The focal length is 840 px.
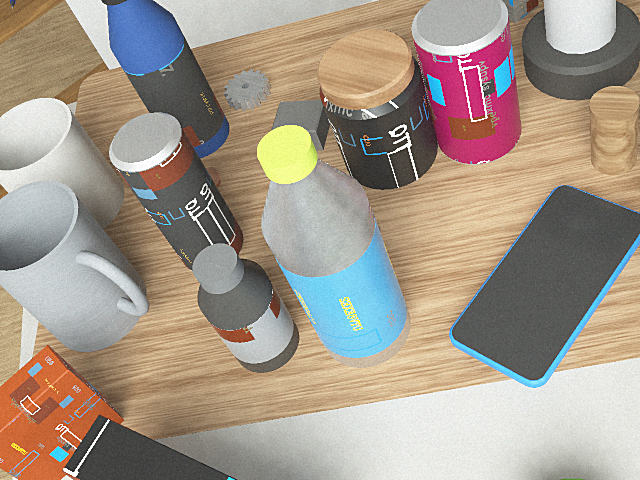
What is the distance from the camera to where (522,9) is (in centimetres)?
72.4

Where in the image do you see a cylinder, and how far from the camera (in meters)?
(614, 130), 0.575 meters

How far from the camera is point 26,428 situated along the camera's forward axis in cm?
54.1

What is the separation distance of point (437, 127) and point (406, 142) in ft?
0.118

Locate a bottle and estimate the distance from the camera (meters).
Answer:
(244, 309), 0.536 meters

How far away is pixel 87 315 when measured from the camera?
24.13 inches

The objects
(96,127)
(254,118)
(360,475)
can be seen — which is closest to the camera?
(360,475)

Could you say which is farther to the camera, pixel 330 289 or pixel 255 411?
pixel 255 411

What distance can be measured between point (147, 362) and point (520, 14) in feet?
1.403

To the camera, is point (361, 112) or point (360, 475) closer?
point (360, 475)

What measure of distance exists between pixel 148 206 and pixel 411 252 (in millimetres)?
193

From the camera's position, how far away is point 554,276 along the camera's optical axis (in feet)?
1.864

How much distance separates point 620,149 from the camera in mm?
590

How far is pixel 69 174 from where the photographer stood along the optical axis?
67.0 centimetres

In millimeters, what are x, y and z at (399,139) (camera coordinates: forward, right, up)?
(612, 58, 73)

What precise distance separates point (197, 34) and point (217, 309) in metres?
0.707

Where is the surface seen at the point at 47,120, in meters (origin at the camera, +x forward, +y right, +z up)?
(0.711, -0.230, 0.101)

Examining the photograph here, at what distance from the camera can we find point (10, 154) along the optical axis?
2.327 ft

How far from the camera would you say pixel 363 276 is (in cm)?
49.9
